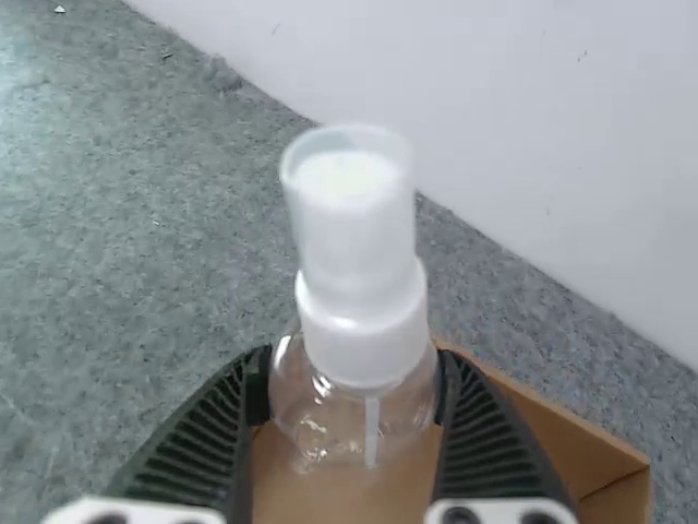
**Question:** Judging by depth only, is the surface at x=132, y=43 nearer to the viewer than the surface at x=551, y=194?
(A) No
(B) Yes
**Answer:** A

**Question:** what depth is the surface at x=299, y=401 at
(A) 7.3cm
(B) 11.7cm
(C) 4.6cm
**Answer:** B

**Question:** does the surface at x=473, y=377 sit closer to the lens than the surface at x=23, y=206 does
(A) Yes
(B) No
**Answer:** A

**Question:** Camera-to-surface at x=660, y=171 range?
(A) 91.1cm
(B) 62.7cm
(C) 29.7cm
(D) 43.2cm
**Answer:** C

